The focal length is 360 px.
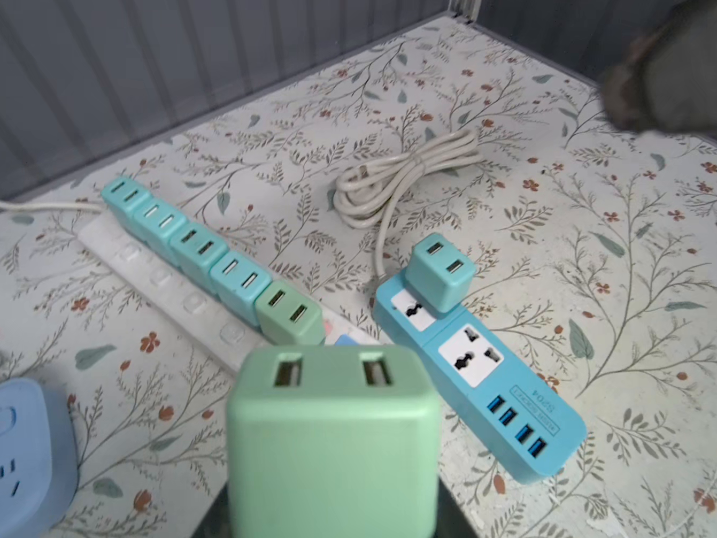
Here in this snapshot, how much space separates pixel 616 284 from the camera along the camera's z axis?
13.16 inches

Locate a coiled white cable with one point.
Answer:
(407, 182)

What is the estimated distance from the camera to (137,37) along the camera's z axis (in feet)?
1.291

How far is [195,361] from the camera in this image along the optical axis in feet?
0.921

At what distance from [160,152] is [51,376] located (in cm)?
26.0

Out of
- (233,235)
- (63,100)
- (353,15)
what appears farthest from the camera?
(353,15)

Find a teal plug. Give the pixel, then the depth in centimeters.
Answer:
(439, 275), 24.3 centimeters

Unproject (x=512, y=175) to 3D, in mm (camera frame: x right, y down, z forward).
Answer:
(166, -94, 411)

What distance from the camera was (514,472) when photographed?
0.239 meters

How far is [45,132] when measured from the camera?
0.387 metres

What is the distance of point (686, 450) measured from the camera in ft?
0.855

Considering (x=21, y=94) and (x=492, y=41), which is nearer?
(x=21, y=94)

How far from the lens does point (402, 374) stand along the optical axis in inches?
2.86

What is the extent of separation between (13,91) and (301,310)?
394 mm

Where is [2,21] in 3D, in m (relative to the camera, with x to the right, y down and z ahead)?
(-0.331, -0.214, 0.316)

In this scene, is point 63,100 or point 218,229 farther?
point 63,100

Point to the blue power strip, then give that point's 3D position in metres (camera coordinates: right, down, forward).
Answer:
(535, 436), at (0.110, 0.098, 0.232)

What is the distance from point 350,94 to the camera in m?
0.492

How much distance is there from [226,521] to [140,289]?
25.9cm

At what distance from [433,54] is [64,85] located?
478mm
